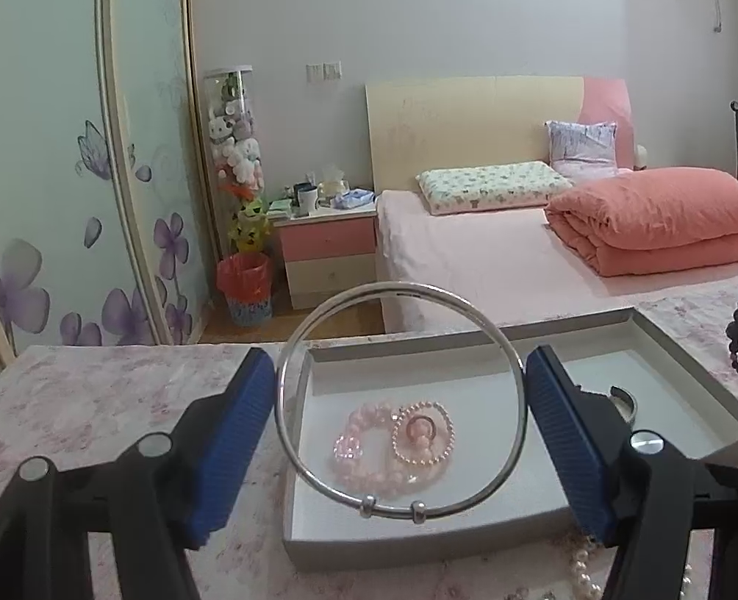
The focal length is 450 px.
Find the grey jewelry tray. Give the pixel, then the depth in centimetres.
column 694, row 377, 30.5 centimeters
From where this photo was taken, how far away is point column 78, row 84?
About 106.6 centimeters.
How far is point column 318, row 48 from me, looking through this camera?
About 196.7 centimeters.
